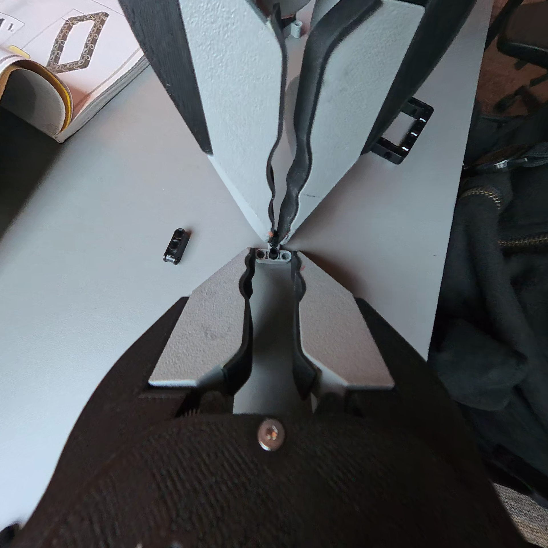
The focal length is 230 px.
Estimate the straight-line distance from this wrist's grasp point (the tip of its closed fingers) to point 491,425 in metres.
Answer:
0.211

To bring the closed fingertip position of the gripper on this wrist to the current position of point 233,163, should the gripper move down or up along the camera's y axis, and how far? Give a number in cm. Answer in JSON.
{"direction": "up", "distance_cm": 2.7}

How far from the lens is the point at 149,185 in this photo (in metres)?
0.163

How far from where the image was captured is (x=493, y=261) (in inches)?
5.68

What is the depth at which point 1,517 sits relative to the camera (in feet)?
0.380

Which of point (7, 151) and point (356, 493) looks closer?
point (356, 493)

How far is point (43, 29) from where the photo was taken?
18.5cm

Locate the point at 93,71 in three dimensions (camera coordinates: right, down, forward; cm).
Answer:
(-14.0, -15.7, 17.8)

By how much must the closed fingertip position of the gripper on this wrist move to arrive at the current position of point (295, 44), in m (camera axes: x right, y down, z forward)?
(0.019, -0.185, 0.048)

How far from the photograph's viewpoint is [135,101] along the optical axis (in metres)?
0.180

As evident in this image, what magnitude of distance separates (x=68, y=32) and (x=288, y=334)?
293 mm

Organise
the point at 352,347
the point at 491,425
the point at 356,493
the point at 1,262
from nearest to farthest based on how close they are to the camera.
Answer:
the point at 356,493 < the point at 352,347 < the point at 1,262 < the point at 491,425

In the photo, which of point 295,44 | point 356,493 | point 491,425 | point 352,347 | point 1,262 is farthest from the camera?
point 295,44

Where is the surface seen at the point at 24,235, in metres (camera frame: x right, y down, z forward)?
(-0.163, -0.025, 0.151)

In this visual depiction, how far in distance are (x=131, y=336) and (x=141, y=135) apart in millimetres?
146

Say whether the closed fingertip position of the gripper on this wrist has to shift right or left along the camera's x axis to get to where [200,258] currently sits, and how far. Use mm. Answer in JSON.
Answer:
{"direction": "left", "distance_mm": 48}

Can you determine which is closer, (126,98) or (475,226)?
(475,226)

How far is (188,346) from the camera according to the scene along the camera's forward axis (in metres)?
0.074

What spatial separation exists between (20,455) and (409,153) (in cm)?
31.1

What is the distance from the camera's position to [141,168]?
0.166 meters

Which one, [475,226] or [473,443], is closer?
[473,443]

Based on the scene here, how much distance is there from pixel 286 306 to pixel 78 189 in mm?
165

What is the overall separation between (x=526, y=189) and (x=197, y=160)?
0.779 ft

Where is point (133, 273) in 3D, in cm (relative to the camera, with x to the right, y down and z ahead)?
(-9.0, 0.0, 14.8)

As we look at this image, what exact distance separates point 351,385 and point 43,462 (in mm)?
170

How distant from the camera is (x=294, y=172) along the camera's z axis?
0.104 metres

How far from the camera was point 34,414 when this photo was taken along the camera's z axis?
127 millimetres
